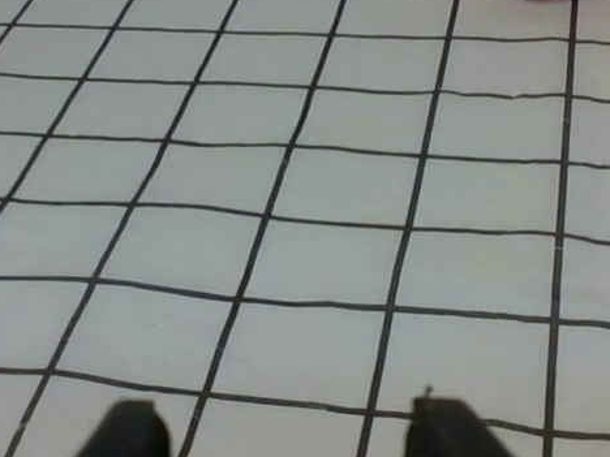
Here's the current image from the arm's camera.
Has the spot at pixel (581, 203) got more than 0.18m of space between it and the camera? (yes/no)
yes
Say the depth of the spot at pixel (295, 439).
The camera is 0.306m from the spot at pixel (295, 439).
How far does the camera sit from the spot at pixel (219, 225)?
The spot at pixel (219, 225) sits about 0.373m away.
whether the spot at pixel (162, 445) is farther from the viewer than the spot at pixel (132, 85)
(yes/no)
no
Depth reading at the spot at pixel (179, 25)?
0.470m, roughly.
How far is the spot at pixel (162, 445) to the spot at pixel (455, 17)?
I'd say 0.374m.
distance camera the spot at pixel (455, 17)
Around 0.457m.
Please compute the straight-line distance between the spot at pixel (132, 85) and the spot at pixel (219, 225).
About 0.094m, straight-line.
